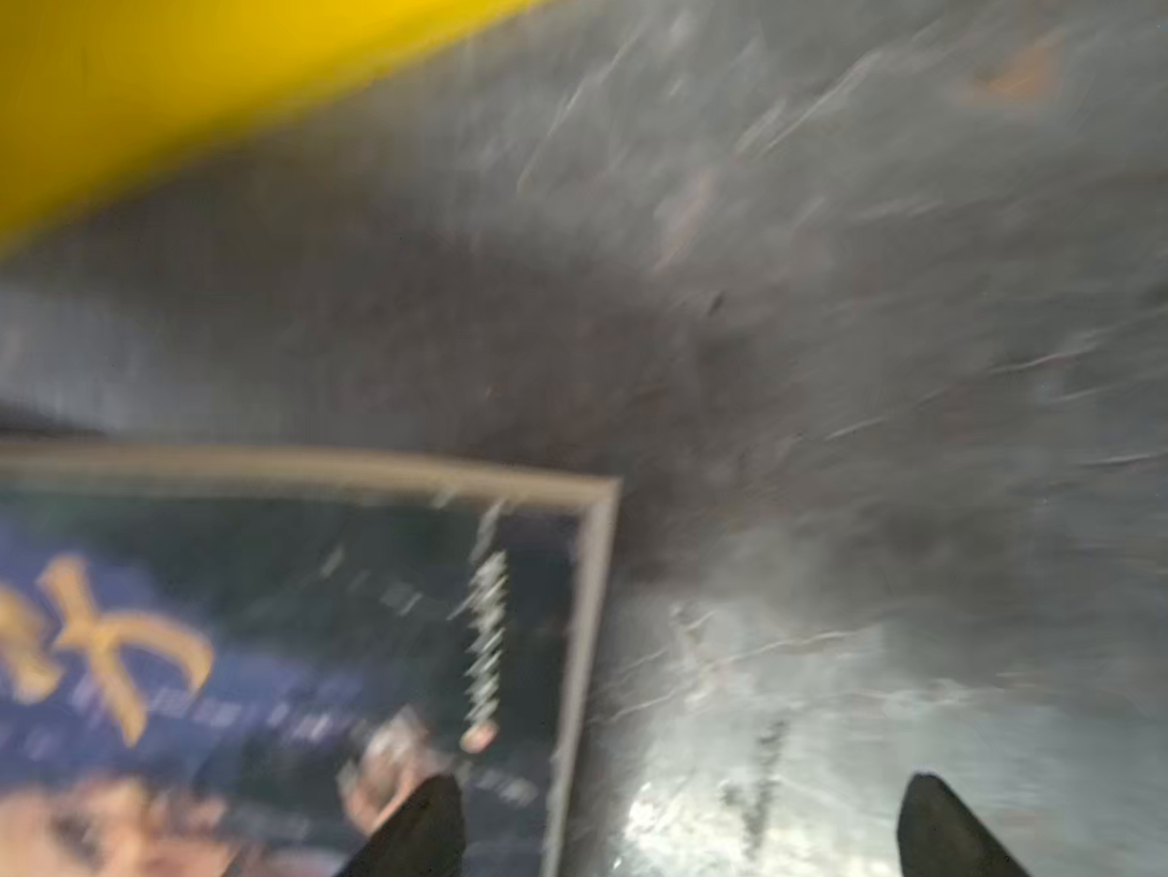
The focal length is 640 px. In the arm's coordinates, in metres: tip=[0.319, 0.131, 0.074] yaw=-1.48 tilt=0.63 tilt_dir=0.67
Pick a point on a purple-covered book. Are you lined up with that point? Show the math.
Purple-covered book: pixel (118, 671)
Where the gripper would land, going straight down: (767, 687)
Offset right in the image ≈ -0.111 m
Offset up in the image ≈ 0.011 m
Image right, in the arm's axes = (cos(yaw), sin(yaw)) = (cos(-1.48), sin(-1.48)) = (0.091, -0.996)
Image up, in the arm's axes = (-sin(yaw), cos(yaw)) = (0.996, 0.091)
Move = offset right × image right + offset up × image up = -0.111 × (0.091, -0.996) + 0.011 × (0.996, 0.091) = (0.001, 0.112) m
New position = tip + move = (0.319, 0.131) + (0.001, 0.112) = (0.320, 0.243) m
Distance to move = √(0.001² + 0.112²) = 0.112 m
Lined up (within 0.02 m)? 0.112 ≥ 0.02, so no
